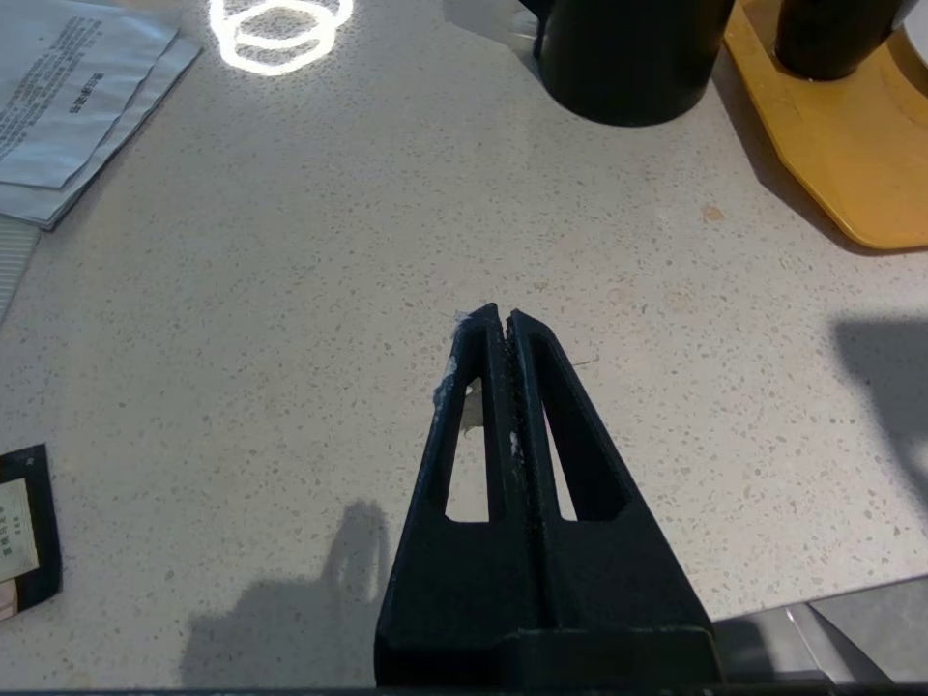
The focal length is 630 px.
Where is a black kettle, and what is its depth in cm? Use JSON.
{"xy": [626, 51], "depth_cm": 42.0}
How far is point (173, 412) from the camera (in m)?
0.363
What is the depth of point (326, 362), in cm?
37.7
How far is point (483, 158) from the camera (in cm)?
45.6
